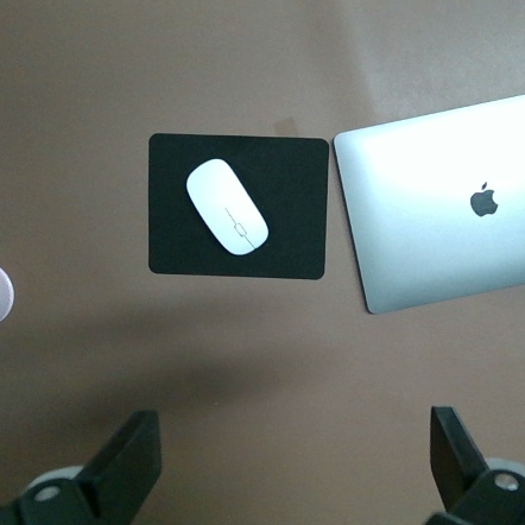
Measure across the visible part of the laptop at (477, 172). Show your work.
Physical span ≈ 20.8 cm
Edges: (464, 108), (501, 287)
Apparent span = sqrt((501 - 464)^2 + (287 - 108)^2) = 183 px
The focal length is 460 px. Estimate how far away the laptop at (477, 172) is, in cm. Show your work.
Distance = focal length * physical span / apparent span = 460 * 20.8 / 183 = 52.3 cm
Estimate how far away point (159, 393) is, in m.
0.56
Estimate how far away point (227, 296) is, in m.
0.54
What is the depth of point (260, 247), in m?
0.54
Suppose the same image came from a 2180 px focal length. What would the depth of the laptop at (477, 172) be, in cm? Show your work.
Distance = focal length * physical span / apparent span = 2180 * 20.8 / 183 = 247.8 cm
